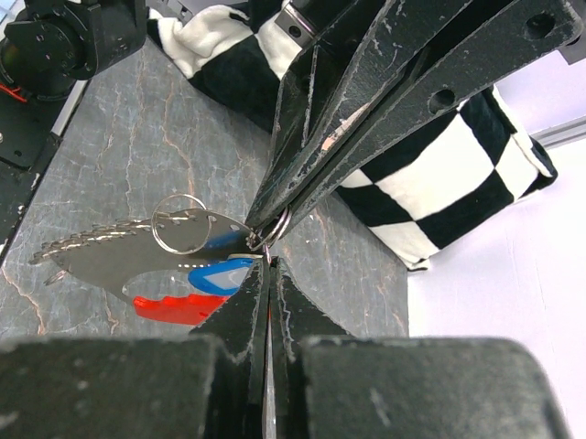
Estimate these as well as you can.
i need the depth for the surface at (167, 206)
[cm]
46.2 cm
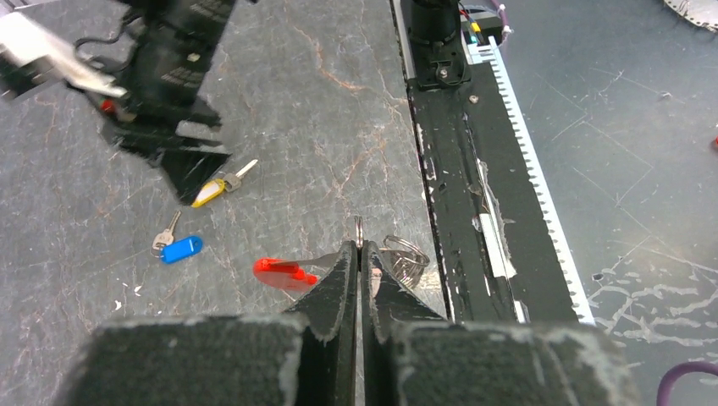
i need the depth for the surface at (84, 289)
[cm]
40.9 cm
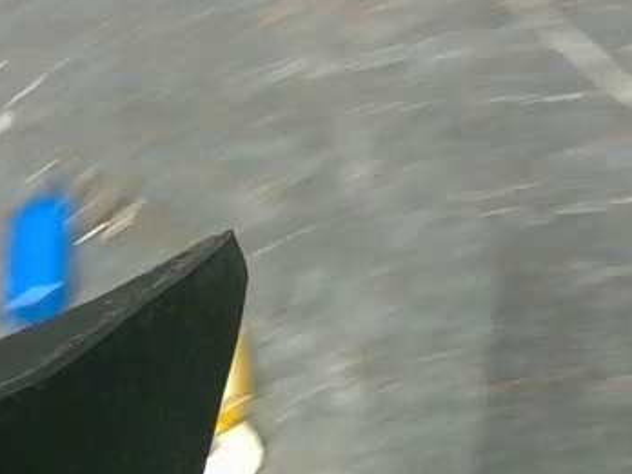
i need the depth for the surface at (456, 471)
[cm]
23.6 cm
